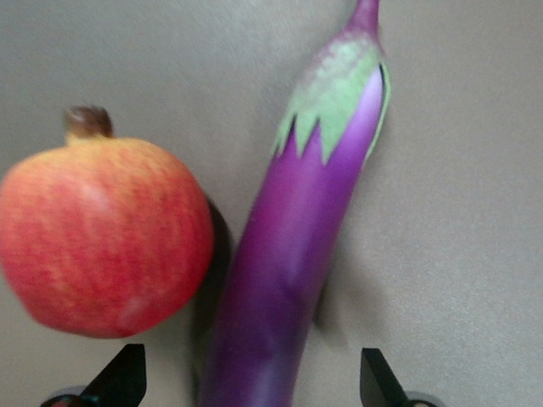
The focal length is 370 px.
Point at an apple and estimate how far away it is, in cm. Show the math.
Position in the image: (99, 237)
Opposite edges: (24, 161), (179, 308)
Size in the image = sqrt((179 - 24)^2 + (308 - 161)^2) = 214 px
Real size ≈ 6.8 cm
Distance from the camera = focal length * real size / size in the image = 370 * 6.8 / 214 = 11.8 cm
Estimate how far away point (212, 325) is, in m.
0.18
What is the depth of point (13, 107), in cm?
17.9
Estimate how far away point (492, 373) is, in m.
0.16
